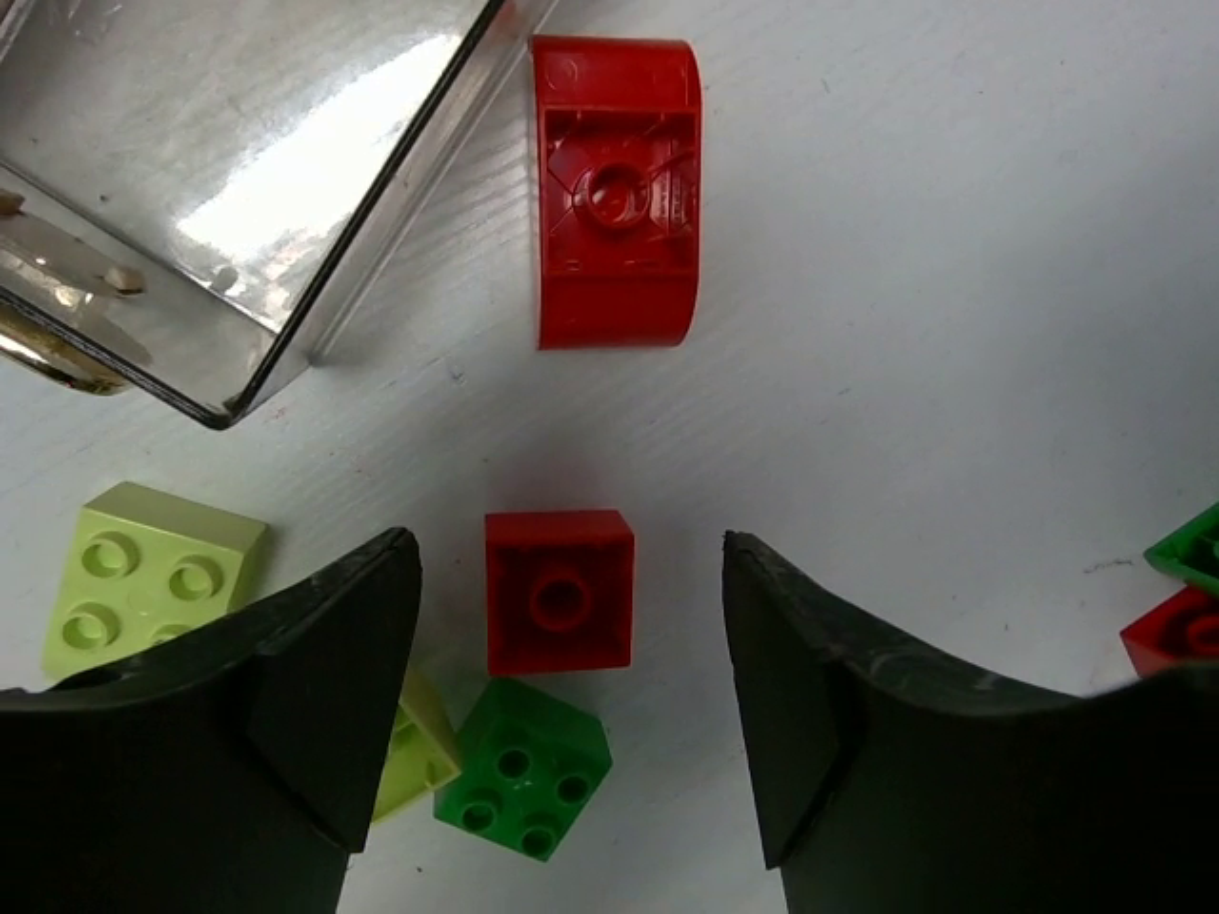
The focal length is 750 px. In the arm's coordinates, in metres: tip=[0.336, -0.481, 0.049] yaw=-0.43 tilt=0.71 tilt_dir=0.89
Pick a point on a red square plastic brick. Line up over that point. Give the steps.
Red square plastic brick: pixel (560, 570)
Where the gripper would land: (555, 524)
Offset right in the picture ≈ 0.000 m
Offset up in the picture ≈ -0.009 m
Picture right, in the arm's axes = (cos(yaw), sin(yaw)) = (cos(-0.43), sin(-0.43)) = (0.909, -0.417)
Picture up, in the arm's axes = (-sin(yaw), cos(yaw)) = (0.417, 0.909)
Move = offset right × picture right + offset up × picture up = 0.000 × (0.909, -0.417) + (-0.009) × (0.417, 0.909) = (-0.004, -0.008) m
Goal = tip + move = (0.336, -0.481) + (-0.004, -0.008) = (0.332, -0.489) m
Length of the move = √((-0.004)² + (-0.008)²) = 0.009 m
Lined up before moving (within 0.02 m)? 0.009 < 0.02, so yes
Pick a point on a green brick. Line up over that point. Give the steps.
Green brick: pixel (536, 753)
Where the gripper would land: (555, 524)
Offset right in the picture ≈ -0.006 m
Offset up in the picture ≈ -0.053 m
Picture right, in the arm's axes = (cos(yaw), sin(yaw)) = (cos(-0.43), sin(-0.43)) = (0.909, -0.417)
Picture up, in the arm's axes = (-sin(yaw), cos(yaw)) = (0.417, 0.909)
Move = offset right × picture right + offset up × picture up = -0.006 × (0.909, -0.417) + (-0.053) × (0.417, 0.909) = (-0.028, -0.046) m
Goal = tip + move = (0.336, -0.481) + (-0.028, -0.046) = (0.308, -0.527) m
Length of the move = √((-0.028)² + (-0.046)²) = 0.054 m
Lined up before moving (within 0.02 m)? 0.054 ≥ 0.02, so no
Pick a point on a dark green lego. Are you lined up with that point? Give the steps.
Dark green lego: pixel (1187, 553)
Where the gripper would land: (555, 524)
Offset right in the picture ≈ 0.179 m
Offset up in the picture ≈ -0.020 m
Picture right, in the arm's axes = (cos(yaw), sin(yaw)) = (cos(-0.43), sin(-0.43)) = (0.909, -0.417)
Picture up, in the arm's axes = (-sin(yaw), cos(yaw)) = (0.417, 0.909)
Move = offset right × picture right + offset up × picture up = 0.179 × (0.909, -0.417) + (-0.020) × (0.417, 0.909) = (0.154, -0.093) m
Goal = tip + move = (0.336, -0.481) + (0.154, -0.093) = (0.490, -0.574) m
Length of the move = √(0.154² + (-0.093)²) = 0.180 m
Lined up (within 0.02 m)? 0.180 ≥ 0.02, so no
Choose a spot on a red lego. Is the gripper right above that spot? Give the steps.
Red lego: pixel (619, 103)
Where the gripper would land: (555, 524)
Offset right in the picture ≈ 0.011 m
Offset up in the picture ≈ 0.086 m
Picture right, in the arm's axes = (cos(yaw), sin(yaw)) = (cos(-0.43), sin(-0.43)) = (0.909, -0.417)
Picture up, in the arm's axes = (-sin(yaw), cos(yaw)) = (0.417, 0.909)
Move = offset right × picture right + offset up × picture up = 0.011 × (0.909, -0.417) + 0.086 × (0.417, 0.909) = (0.046, 0.074) m
Goal = tip + move = (0.336, -0.481) + (0.046, 0.074) = (0.382, -0.407) m
Length of the move = √(0.046² + 0.074²) = 0.087 m
Lined up (within 0.02 m)? 0.087 ≥ 0.02, so no
